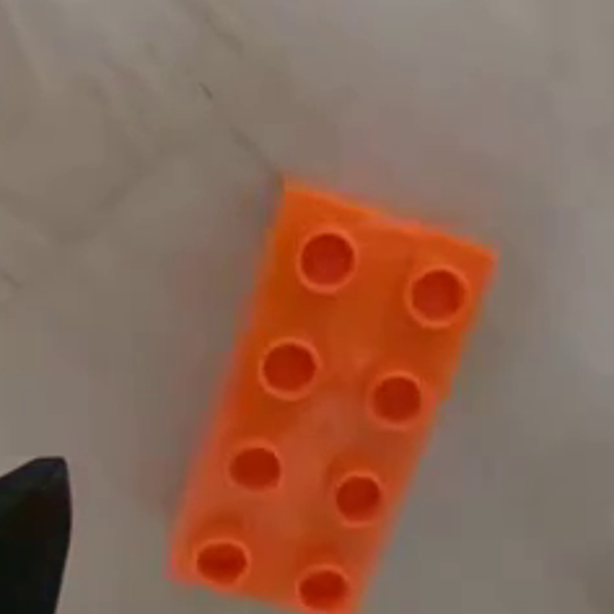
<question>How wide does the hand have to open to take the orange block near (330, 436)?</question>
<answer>0.03 meters</answer>
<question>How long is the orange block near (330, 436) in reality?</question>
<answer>0.06 meters</answer>
